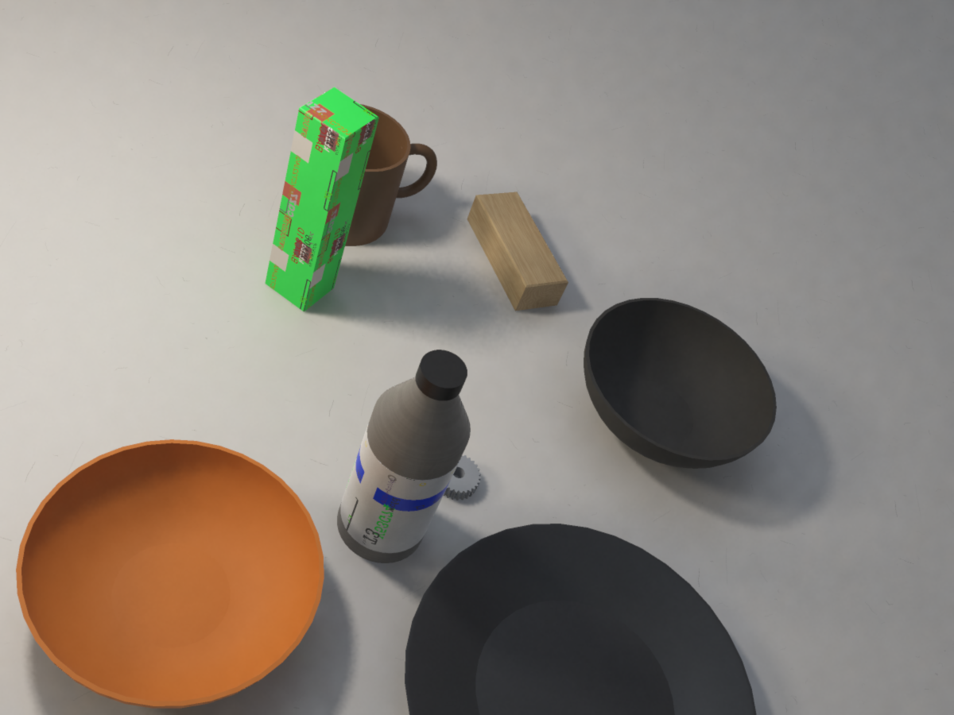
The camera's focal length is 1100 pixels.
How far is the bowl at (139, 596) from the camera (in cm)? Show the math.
Real size ≈ 18.4 cm
Opposite edges: (55, 664), (284, 481)
Size in the image = √((284 - 55)² + (664 - 481)²) = 293 px
Depth = focal length · real size / size in the image = 1100 · 18.4 / 293 = 69.1 cm
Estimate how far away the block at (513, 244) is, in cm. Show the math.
Real size ≈ 12.2 cm
Opposite edges: (487, 194), (546, 306)
Size in the image = √((546 - 487)² + (306 - 194)²) = 127 px
Depth = focal length · real size / size in the image = 1100 · 12.2 / 127 = 105.7 cm
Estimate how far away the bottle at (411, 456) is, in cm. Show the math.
Real size ≈ 6.3 cm
Opposite edges: (364, 435), (452, 475)
Size in the image = √((452 - 364)² + (475 - 435)²) = 97 px
Depth = focal length · real size / size in the image = 1100 · 6.3 / 97 = 71.4 cm
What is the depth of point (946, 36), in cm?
158.0
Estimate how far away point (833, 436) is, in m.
0.997
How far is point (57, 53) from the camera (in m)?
1.034
